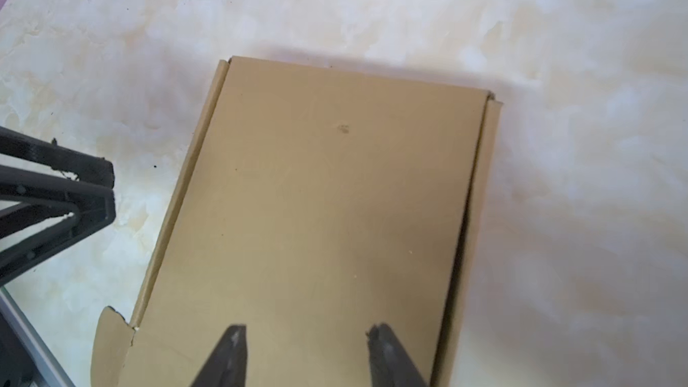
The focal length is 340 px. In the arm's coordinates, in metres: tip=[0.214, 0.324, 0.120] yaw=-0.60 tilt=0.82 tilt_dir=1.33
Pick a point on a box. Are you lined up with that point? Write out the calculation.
Box: at (319, 227)
Going straight down, the gripper lands at: (351, 312)
Gap right in the picture ~ -0.013 m
Gap up in the picture ~ 0.036 m
Picture right, in the arm's axes = (cos(yaw), sin(yaw)) = (cos(-0.60), sin(-0.60)) = (0.825, -0.565)
Picture up, in the arm's axes = (-sin(yaw), cos(yaw)) = (0.565, 0.825)
Move = gap right * picture right + gap up * picture up = -0.013 * (0.825, -0.565) + 0.036 * (0.565, 0.825) = (0.010, 0.037) m
New position = tip + move = (0.214, 0.324) + (0.010, 0.037) = (0.224, 0.361) m
Distance to move = sqrt(0.010**2 + 0.037**2) = 0.038 m
Lined up (within 0.02 m)? 0.038 >= 0.02, so no
